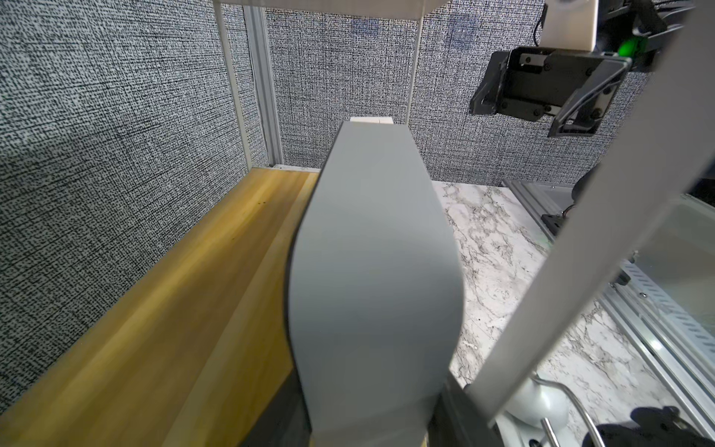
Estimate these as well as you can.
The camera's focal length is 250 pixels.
What distance separates the spot at pixel (451, 358) from the camera?
A: 0.13 m B: 0.04 m C: 0.06 m D: 0.09 m
C
Distance of the spot at pixel (152, 30) from the lens?
A: 0.19 m B: 0.27 m C: 0.39 m D: 0.57 m
C
Is the spot at pixel (513, 216) nearer than 1.3 m to the camera or not?
A: No B: Yes
B
